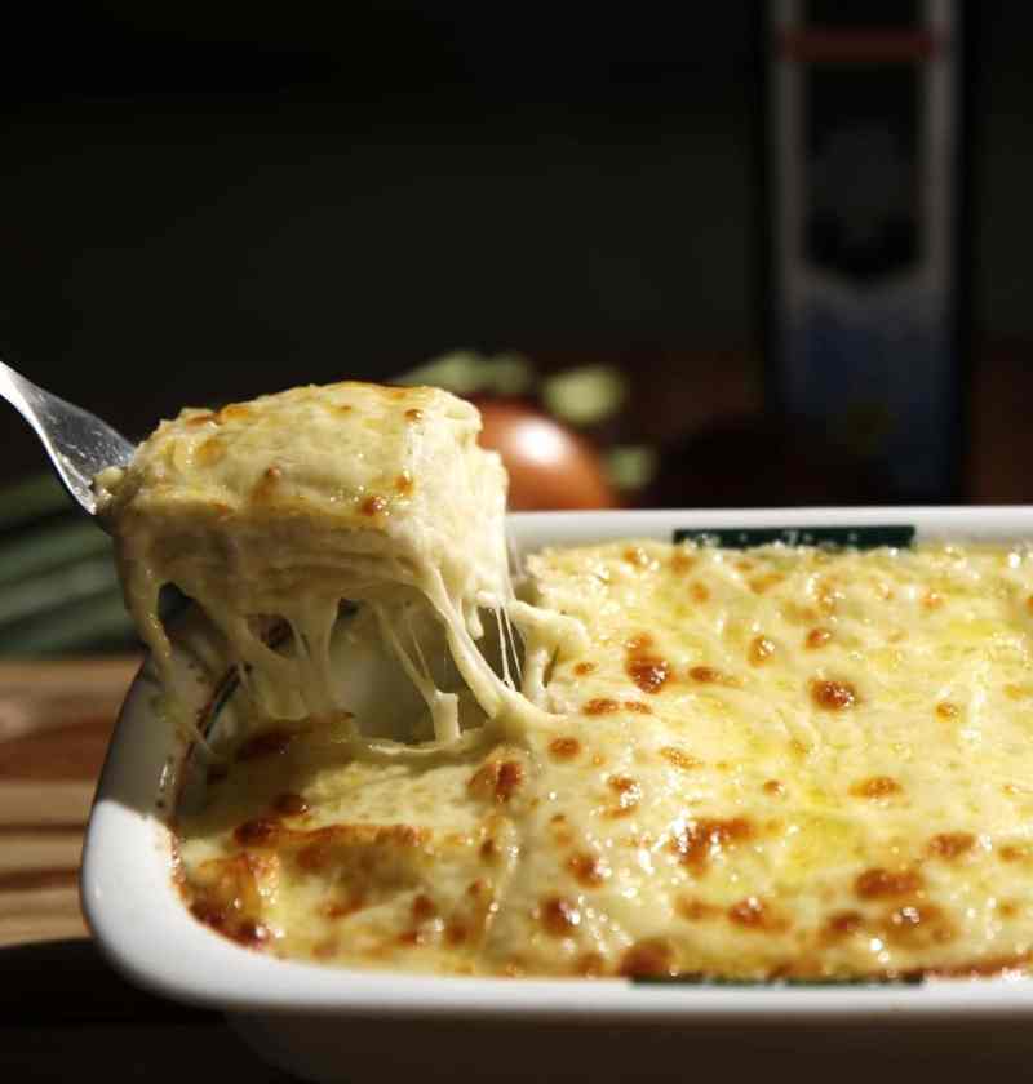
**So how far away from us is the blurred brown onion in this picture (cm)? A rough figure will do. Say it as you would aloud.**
Seventy-three centimetres.

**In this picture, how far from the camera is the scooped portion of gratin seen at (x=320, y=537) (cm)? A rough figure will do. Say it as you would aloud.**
Forty-seven centimetres.

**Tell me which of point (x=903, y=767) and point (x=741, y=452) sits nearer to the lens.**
Point (x=903, y=767).

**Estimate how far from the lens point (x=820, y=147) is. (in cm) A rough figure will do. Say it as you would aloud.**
Seventy-eight centimetres.

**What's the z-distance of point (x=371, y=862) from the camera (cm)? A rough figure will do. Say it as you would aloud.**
Forty-five centimetres.

